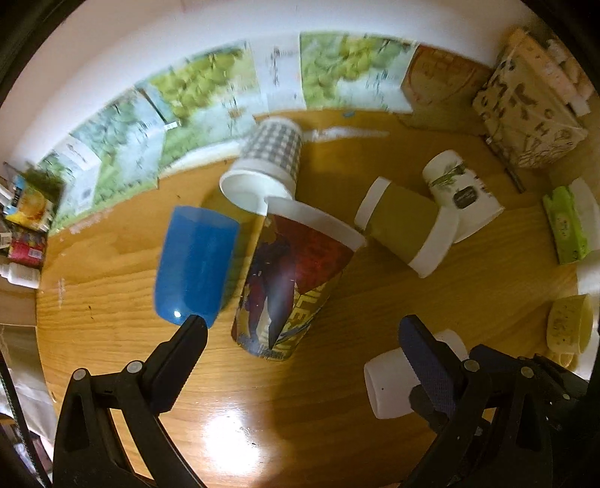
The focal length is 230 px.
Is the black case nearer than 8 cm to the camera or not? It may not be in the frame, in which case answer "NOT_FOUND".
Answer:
NOT_FOUND
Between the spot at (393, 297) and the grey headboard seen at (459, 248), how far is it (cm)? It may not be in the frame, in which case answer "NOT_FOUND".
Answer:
NOT_FOUND
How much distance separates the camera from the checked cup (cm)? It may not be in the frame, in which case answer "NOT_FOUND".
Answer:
Around 19 cm.
